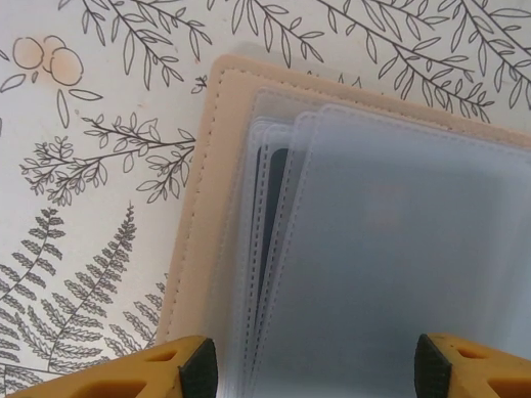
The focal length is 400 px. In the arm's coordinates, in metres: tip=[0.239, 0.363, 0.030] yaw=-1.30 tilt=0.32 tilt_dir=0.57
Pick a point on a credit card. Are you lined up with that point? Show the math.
Credit card: pixel (274, 183)
Going straight down, the gripper lands at: (320, 332)
Gap right in the picture ≈ -0.011 m
Gap up in the picture ≈ 0.038 m
Picture right, in the arm's axes = (cos(yaw), sin(yaw)) = (cos(-1.30), sin(-1.30)) = (0.267, -0.964)
Picture up, in the arm's axes = (-sin(yaw), cos(yaw)) = (0.964, 0.267)
Move = gap right * picture right + gap up * picture up = -0.011 * (0.267, -0.964) + 0.038 * (0.964, 0.267) = (0.034, 0.021) m
Target = tip + move = (0.239, 0.363) + (0.034, 0.021) = (0.273, 0.384) m
Distance to move = sqrt(0.034^2 + 0.021^2) = 0.040 m
Lined up (within 0.02 m)? 0.040 >= 0.02, so no
